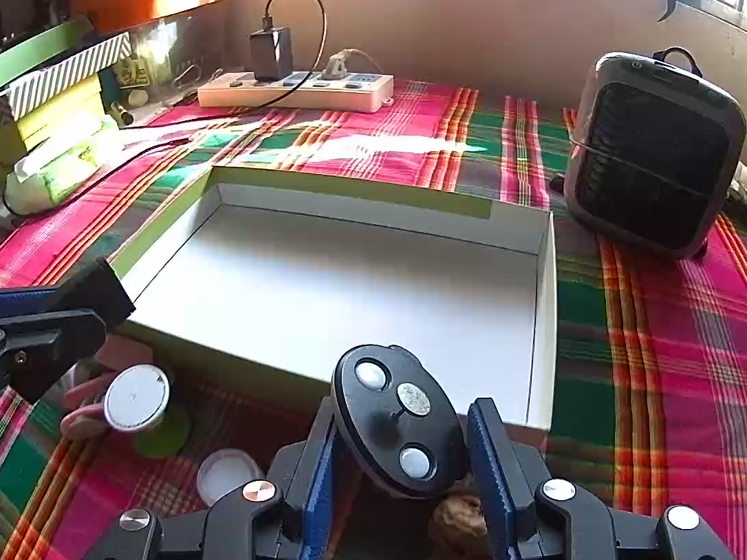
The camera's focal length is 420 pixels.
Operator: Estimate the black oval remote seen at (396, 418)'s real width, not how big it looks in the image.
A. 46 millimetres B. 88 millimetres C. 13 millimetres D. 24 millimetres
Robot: A
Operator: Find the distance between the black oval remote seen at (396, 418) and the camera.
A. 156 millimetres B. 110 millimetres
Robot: B
